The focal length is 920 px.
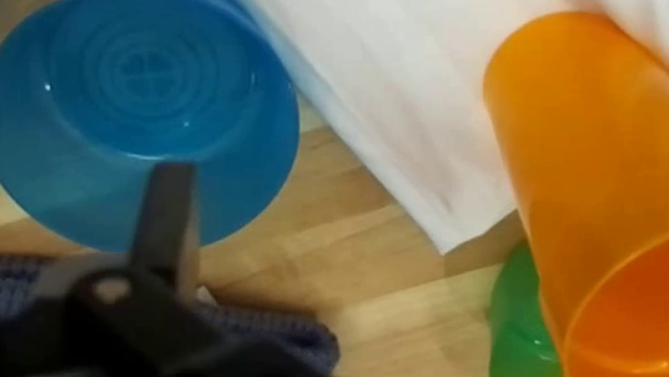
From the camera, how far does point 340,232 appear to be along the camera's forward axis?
1.410ft

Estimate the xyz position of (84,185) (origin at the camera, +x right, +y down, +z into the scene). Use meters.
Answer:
(-0.104, -0.001, 0.376)

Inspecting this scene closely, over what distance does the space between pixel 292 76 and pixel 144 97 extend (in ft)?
0.206

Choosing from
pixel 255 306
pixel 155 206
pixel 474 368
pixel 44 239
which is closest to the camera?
pixel 155 206

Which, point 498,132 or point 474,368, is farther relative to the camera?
point 474,368

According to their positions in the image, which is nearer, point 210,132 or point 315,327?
point 210,132

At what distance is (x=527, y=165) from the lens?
0.320 metres

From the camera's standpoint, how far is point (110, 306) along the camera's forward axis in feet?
0.361

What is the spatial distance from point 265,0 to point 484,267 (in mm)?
178

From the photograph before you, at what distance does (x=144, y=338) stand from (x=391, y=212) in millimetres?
325

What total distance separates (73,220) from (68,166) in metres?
0.023

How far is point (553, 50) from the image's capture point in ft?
1.150

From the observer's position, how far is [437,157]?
0.399 m

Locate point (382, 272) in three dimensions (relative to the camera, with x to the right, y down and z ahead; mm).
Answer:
(23, 40, 446)

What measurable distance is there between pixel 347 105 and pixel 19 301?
168mm

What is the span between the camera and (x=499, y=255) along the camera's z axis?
0.446 metres

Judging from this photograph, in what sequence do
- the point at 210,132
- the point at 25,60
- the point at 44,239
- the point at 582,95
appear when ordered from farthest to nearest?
the point at 44,239
the point at 210,132
the point at 25,60
the point at 582,95

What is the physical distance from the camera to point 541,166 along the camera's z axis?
309 mm

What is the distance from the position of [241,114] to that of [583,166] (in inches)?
5.92

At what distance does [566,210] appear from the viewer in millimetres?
285

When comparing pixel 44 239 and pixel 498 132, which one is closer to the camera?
pixel 498 132

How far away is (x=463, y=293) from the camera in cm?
45.8

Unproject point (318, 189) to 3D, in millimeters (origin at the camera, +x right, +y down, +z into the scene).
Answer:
(-7, 0, 413)
